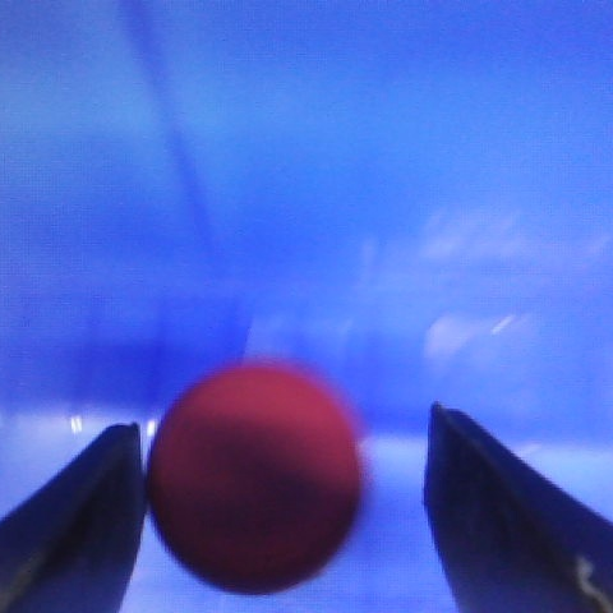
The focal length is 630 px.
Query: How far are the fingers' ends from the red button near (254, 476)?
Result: approx. 0.4 inches
